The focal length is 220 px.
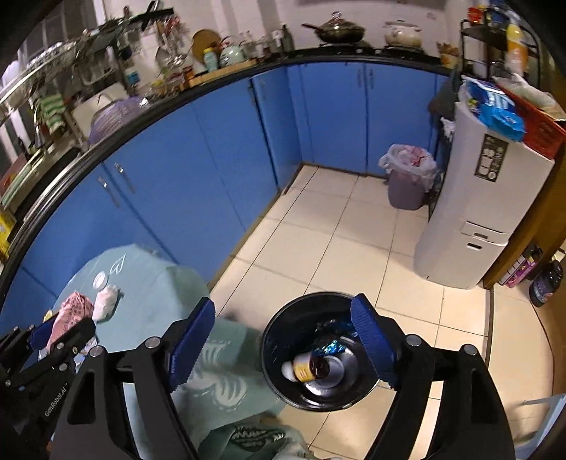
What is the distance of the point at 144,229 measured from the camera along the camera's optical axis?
594 millimetres

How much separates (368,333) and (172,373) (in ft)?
0.276

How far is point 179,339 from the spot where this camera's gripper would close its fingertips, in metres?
0.069

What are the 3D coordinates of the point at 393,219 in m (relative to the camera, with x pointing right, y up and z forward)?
(0.590, 0.111, 1.048)

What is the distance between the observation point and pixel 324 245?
1.028m

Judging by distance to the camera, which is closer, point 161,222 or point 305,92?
point 161,222

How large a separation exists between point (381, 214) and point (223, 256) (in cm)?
85.1

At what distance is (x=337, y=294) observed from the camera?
0.380 meters

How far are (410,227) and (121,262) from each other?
1191 mm

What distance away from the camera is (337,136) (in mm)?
1182

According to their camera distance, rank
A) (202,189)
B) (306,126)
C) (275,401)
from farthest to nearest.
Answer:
(306,126)
(202,189)
(275,401)

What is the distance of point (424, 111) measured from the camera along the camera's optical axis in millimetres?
788

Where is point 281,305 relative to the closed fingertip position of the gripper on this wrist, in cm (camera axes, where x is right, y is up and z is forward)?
(-0.5, -22.9, 74.0)

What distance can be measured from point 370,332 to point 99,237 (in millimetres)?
669

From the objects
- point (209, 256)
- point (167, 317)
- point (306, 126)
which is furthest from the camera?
point (306, 126)

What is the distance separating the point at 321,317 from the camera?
45.1 centimetres

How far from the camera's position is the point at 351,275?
2.948ft

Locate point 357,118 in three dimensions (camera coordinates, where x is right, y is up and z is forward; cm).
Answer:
(41.6, 68.3, 102.3)

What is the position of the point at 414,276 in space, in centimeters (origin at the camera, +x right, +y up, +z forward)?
(58.2, -15.7, 82.5)

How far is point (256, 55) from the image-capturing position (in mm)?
1085

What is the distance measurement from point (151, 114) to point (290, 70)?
2.862 ft

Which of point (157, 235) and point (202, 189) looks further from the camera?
point (202, 189)

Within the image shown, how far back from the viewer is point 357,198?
1.199 meters

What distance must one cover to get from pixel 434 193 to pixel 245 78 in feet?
3.727

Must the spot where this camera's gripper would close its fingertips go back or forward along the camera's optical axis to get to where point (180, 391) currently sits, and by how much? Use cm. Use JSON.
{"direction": "forward", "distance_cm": 5.3}

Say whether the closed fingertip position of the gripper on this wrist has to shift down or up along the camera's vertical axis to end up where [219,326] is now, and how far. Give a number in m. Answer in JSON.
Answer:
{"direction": "down", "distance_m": 0.109}

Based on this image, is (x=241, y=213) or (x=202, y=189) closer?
(x=202, y=189)
